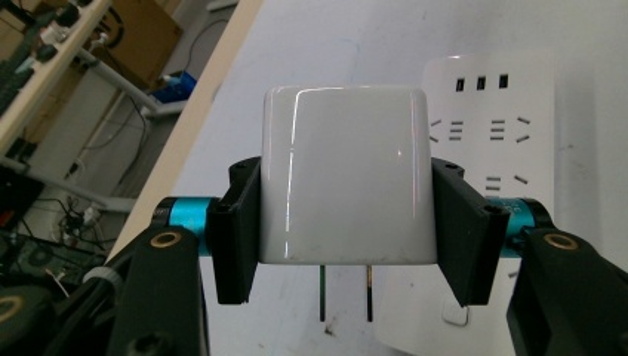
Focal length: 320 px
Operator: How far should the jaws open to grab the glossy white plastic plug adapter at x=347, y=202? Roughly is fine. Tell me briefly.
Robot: Something like 2 inches.
